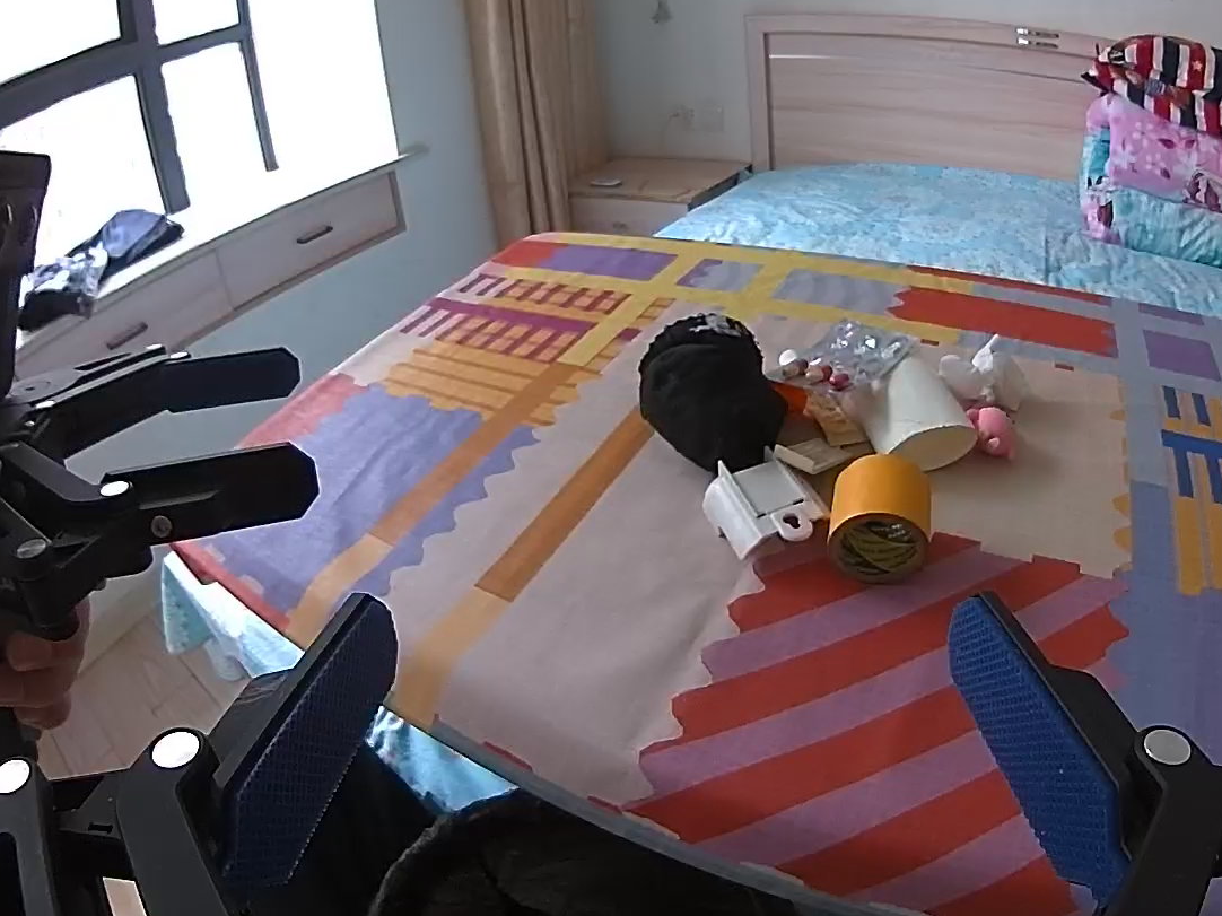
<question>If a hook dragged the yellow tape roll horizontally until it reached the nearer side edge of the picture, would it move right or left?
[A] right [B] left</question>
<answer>[A]</answer>
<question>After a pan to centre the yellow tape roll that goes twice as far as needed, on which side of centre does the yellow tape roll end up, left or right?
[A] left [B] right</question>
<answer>[A]</answer>
